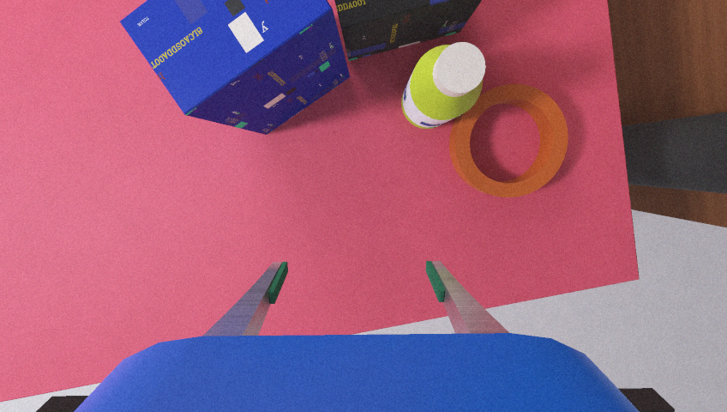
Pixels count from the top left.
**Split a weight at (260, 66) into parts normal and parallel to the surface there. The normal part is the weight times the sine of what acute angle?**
1 degree

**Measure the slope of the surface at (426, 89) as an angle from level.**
63 degrees

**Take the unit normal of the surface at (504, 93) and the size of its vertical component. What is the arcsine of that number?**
90 degrees

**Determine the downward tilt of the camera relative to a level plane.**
82 degrees

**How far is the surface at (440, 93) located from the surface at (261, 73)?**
11.5 centimetres

